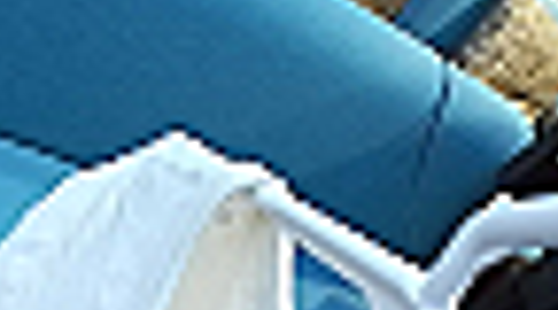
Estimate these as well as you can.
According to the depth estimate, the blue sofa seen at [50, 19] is 78.1 centimetres from the camera.
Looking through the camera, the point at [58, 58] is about 80.5 centimetres away.
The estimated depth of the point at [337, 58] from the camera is 86.0 centimetres.
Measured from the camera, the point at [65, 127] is 85.5 centimetres away.
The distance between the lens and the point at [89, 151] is 87.7 centimetres.
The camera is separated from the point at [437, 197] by 99.9 centimetres.
